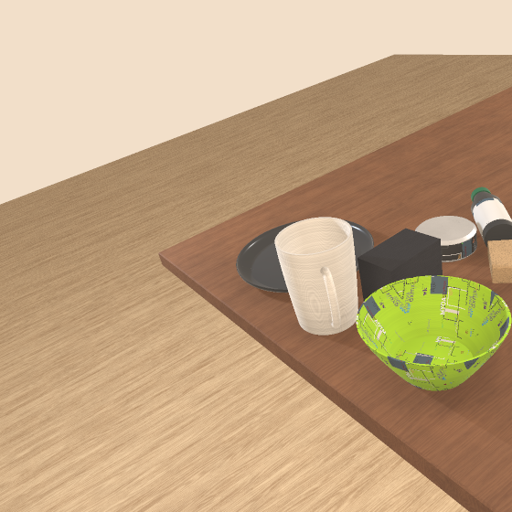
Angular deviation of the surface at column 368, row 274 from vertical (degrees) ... 0
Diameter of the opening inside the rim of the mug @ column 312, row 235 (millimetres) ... 91
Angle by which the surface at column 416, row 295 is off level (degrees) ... 63
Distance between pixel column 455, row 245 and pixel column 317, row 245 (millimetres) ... 198
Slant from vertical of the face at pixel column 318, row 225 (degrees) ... 1
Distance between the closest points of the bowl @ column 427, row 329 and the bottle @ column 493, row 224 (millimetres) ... 173
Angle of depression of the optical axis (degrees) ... 28
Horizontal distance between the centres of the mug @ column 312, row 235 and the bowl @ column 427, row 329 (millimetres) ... 163
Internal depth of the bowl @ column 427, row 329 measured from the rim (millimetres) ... 61
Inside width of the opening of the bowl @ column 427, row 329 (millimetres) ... 149
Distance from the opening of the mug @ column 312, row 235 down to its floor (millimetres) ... 116
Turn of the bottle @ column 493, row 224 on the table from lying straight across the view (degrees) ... 81
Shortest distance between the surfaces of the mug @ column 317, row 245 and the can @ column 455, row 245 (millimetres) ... 137
